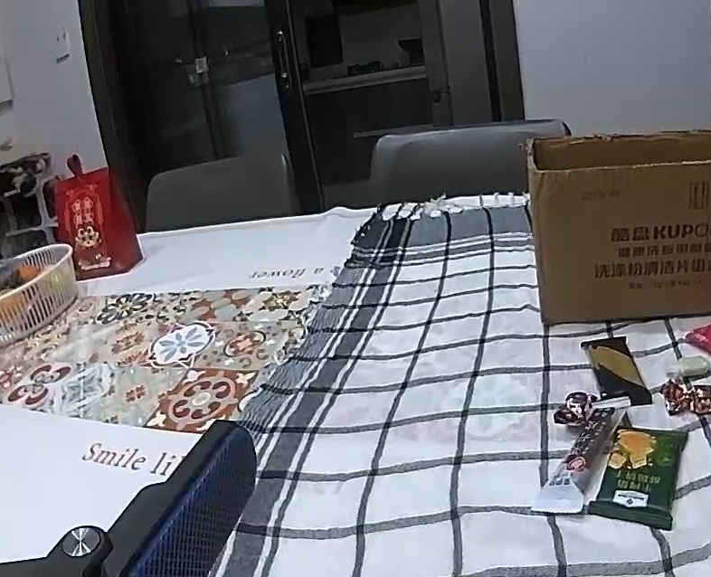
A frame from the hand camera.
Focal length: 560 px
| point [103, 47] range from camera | 187.9 centimeters |
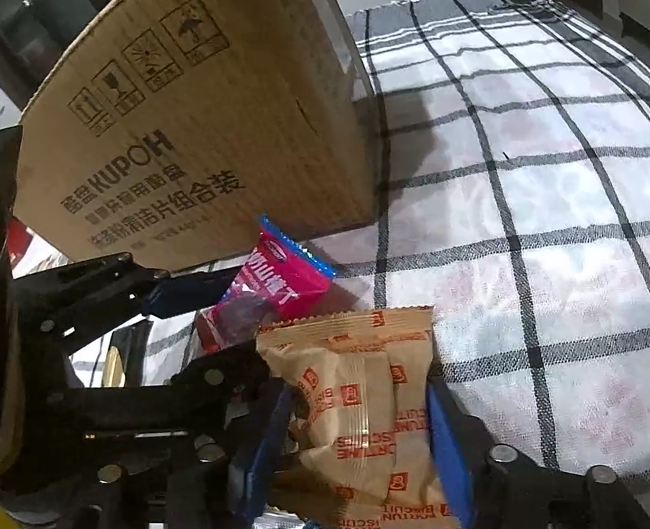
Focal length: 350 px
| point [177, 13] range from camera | 8.9 centimeters |
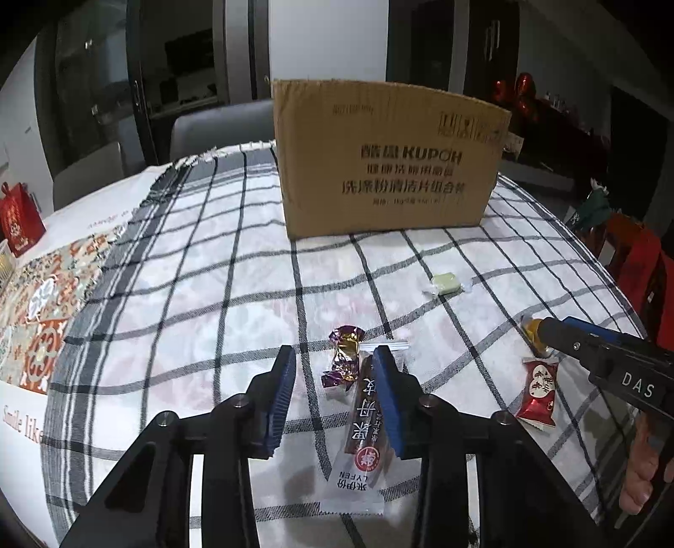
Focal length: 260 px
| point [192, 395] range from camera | 14.3 centimeters |
